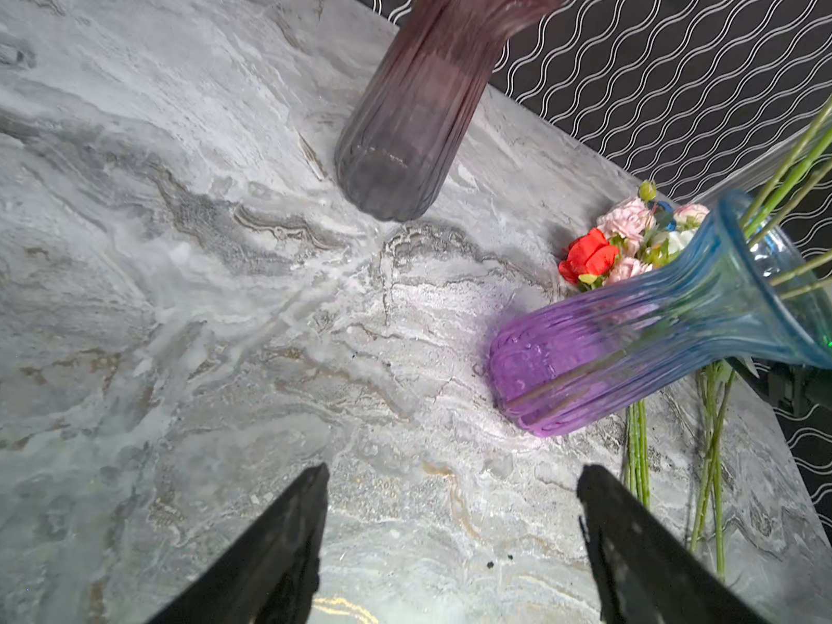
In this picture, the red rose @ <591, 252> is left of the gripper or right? right
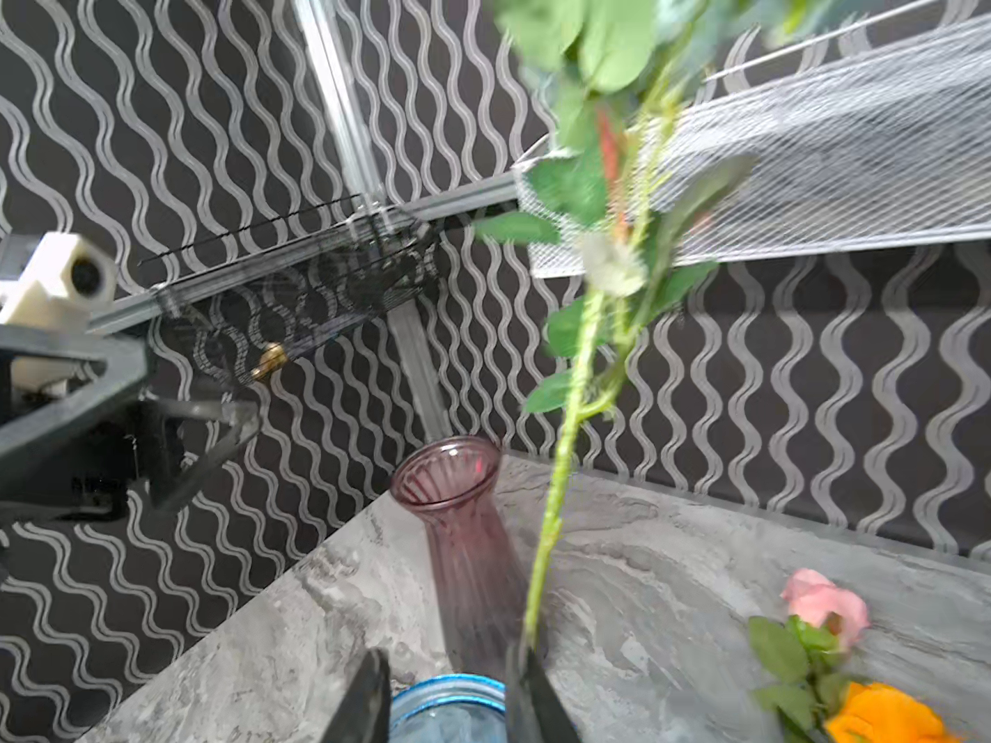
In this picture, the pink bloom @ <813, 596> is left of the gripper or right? right
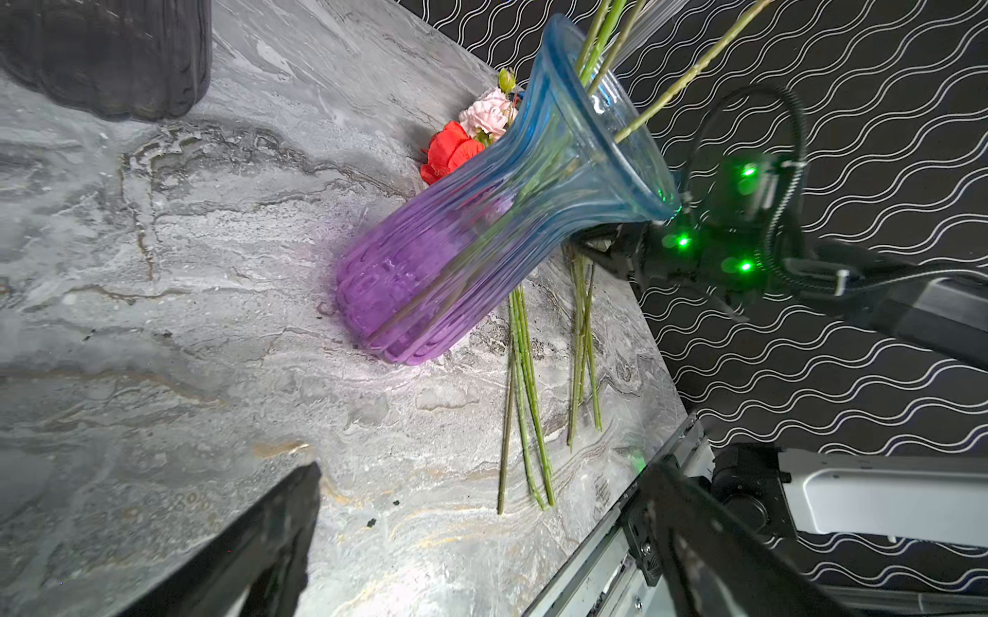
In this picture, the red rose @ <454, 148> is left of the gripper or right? left
